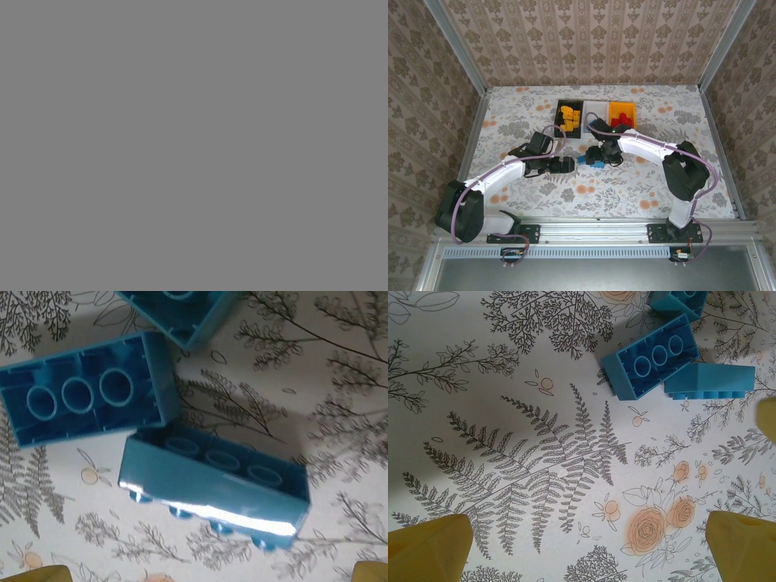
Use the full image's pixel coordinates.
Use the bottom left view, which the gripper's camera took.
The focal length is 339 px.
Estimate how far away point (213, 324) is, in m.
0.115
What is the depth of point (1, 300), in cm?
14.1
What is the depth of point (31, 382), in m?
0.129
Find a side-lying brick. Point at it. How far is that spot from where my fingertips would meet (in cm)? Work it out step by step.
Where the fingertips would meet: pixel (212, 579), depth ≈ 9.3 cm
Side-lying brick: pixel (214, 489), depth ≈ 11.0 cm
Forward = object depth − fingertip depth = 11.0 − 9.3 = 1.7 cm
Right of the fingertips ≈ 0.1 cm
Down from the fingertips ≈ -2.3 cm
Straight-line distance = √(forward² + right² + down²) = √(1.7² + 0.1² + (-2.3)²) = 2.9 cm
